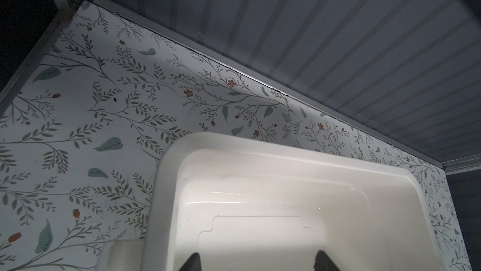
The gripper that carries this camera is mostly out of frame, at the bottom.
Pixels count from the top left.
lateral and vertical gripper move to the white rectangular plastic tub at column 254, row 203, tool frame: left: 2 mm; down: 128 mm
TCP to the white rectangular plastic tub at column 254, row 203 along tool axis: 195 mm
